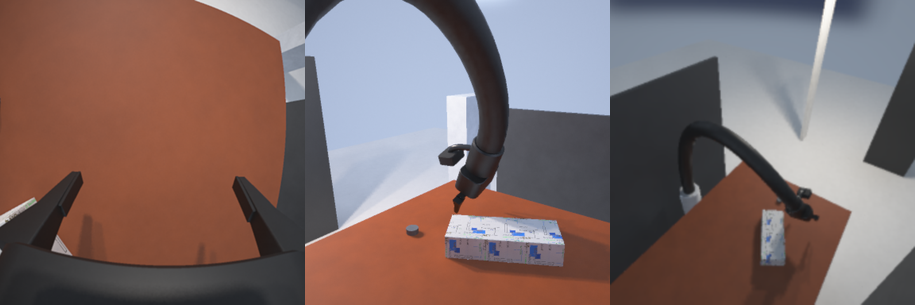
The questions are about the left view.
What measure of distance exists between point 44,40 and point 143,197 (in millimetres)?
156

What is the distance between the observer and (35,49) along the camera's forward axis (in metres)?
0.114

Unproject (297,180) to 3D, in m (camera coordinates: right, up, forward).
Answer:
(0.386, -0.074, 0.379)

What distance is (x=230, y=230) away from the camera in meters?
0.162

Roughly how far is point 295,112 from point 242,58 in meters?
0.389

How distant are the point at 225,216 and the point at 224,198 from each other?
1.9 centimetres

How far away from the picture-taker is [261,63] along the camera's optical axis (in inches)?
6.37

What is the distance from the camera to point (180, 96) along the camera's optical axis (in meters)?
0.143

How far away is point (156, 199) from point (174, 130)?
58mm

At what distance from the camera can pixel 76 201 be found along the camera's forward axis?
129 millimetres

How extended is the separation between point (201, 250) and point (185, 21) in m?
0.220

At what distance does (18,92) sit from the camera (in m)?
0.114

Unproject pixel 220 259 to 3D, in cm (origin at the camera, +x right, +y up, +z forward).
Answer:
(7.1, -11.3, 16.3)

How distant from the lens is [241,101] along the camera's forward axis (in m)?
0.156

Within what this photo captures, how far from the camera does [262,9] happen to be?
4.196ft

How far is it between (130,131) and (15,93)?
3.95 inches

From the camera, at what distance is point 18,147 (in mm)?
117

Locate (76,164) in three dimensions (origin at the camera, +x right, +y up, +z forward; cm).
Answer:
(-5.6, -0.9, 12.8)

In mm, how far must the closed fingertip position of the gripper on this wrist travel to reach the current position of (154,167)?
38
